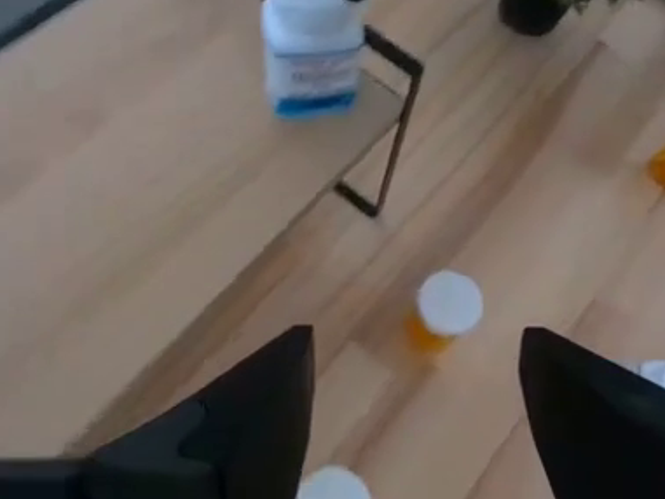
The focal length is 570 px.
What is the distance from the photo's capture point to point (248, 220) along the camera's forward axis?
1.003ft

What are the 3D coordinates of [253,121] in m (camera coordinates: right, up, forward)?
(-0.044, 0.074, 0.330)

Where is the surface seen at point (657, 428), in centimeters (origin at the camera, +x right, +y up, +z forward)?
(3.9, -2.1, 6.4)

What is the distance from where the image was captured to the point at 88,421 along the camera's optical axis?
261 millimetres

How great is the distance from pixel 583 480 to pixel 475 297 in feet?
1.003

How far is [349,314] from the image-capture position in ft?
1.441

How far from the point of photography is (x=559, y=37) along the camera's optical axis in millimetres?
572

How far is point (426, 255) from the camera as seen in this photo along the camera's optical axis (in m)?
0.463

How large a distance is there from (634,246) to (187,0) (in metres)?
0.404

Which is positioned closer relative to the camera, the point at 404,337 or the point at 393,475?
the point at 393,475

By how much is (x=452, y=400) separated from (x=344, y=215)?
0.172 metres

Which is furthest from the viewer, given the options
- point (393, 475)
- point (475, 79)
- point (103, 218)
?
point (475, 79)

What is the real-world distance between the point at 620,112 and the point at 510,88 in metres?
0.113

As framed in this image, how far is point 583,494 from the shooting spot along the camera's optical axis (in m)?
0.080

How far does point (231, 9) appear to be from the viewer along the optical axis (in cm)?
35.9

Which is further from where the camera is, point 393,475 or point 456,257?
point 456,257

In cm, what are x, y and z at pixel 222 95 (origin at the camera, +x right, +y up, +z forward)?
(-6.3, 9.0, 33.5)

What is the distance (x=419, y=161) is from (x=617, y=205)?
0.184m

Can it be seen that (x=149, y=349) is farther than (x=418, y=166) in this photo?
No

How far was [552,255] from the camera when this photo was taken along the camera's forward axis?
469mm

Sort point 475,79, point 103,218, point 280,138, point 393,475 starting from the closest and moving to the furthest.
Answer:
point 103,218
point 280,138
point 393,475
point 475,79

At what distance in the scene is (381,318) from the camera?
440 millimetres

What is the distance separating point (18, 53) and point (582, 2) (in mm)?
411
